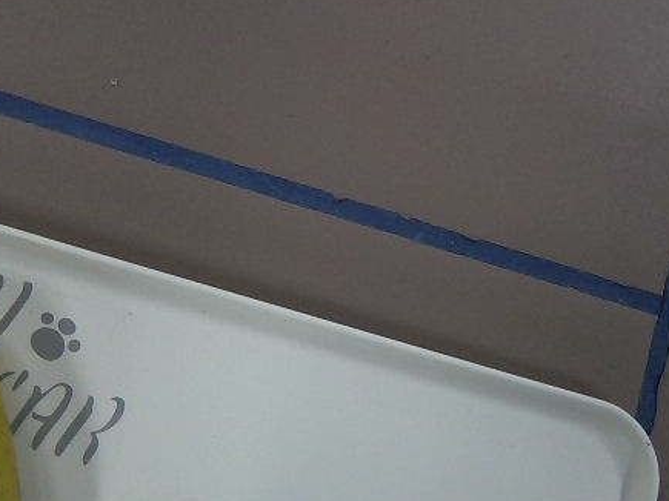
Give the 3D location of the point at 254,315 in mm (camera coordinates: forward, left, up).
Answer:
(310, 34, -28)

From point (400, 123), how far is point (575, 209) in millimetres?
92

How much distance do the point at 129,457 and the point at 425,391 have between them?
0.128 m

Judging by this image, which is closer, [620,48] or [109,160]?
[109,160]

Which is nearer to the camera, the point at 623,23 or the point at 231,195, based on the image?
the point at 231,195

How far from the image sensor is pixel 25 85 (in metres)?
0.317

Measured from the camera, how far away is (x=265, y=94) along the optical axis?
32.6 centimetres

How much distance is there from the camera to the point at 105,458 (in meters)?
0.300

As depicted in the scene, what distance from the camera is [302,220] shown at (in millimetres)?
321

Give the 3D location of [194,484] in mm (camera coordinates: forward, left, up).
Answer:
(302, 58, -98)

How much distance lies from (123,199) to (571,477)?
233 millimetres

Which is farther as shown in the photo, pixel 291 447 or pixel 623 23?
pixel 623 23

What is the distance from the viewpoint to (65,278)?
30.7 cm

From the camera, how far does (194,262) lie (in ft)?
1.032

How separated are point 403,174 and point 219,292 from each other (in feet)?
0.324

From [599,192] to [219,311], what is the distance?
0.607 feet

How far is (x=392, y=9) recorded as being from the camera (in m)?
0.336

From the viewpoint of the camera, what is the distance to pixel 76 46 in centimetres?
32.1

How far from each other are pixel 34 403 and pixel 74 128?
11.8cm

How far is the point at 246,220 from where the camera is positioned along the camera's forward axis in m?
0.319

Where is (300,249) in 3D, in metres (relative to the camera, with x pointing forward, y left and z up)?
(0.319, 0.015, 0.000)
